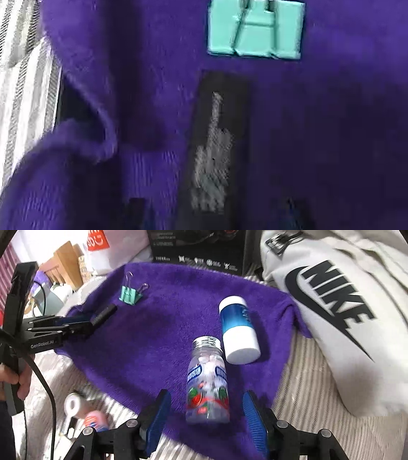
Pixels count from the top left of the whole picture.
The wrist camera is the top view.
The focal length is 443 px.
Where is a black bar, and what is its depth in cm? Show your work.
Location: (213, 160)
Edges: (182, 166), (244, 176)
Apparent span = √((244 − 182)² + (176 − 166)²) = 63 px
True span ≈ 2.3 cm
Depth = focal length × true span ÷ apparent span = 443 × 2.3 ÷ 63 = 16.2 cm
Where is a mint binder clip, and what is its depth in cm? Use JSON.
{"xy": [256, 24], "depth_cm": 19.7}
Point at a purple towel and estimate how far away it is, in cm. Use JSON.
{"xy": [403, 116], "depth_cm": 19.4}
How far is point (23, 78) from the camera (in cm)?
19.0
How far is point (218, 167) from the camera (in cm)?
15.9
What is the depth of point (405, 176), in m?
0.18
